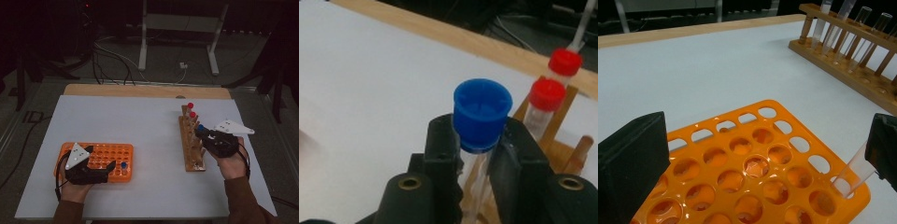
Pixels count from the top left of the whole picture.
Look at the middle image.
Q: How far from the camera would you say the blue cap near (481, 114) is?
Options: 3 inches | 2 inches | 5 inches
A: 3 inches
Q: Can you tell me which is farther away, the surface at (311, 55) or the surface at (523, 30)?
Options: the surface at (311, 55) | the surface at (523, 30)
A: the surface at (523, 30)
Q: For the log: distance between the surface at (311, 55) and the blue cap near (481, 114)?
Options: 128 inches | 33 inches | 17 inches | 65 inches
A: 17 inches
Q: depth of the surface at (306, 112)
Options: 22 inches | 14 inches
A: 14 inches
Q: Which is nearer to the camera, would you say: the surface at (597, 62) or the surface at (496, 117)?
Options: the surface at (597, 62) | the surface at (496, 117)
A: the surface at (496, 117)
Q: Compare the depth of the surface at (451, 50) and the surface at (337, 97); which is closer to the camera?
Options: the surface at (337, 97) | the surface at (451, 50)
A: the surface at (337, 97)
